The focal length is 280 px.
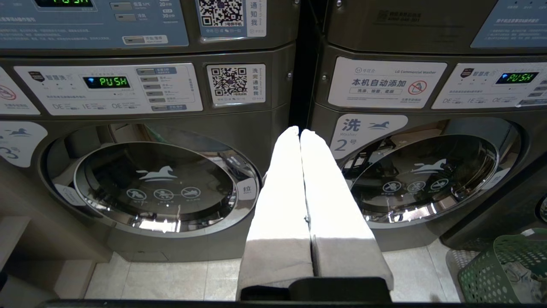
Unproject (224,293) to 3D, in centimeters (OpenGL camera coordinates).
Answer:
(-19.8, -57.3, -116.1)

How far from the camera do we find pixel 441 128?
64.3cm

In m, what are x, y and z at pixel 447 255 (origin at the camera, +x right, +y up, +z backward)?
(0.809, -0.458, -1.274)

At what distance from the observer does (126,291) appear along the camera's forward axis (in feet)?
3.810

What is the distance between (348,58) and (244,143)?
29.1 centimetres

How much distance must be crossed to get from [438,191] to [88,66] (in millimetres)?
967

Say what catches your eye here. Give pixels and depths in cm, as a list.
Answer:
- green laundry basket (504, 273): 93.8 cm

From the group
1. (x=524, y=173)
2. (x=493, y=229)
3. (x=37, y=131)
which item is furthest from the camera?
(x=493, y=229)

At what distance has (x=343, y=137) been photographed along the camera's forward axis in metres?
0.642

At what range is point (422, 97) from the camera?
549 millimetres

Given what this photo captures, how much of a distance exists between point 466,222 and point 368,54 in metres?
1.023

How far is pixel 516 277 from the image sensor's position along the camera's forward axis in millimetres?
1135

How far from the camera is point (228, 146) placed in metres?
0.651

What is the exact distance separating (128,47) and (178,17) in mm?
97

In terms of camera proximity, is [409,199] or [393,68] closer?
[393,68]

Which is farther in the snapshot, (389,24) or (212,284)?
(212,284)

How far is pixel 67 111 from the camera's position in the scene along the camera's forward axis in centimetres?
52.8

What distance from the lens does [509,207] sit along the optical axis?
38.92 inches
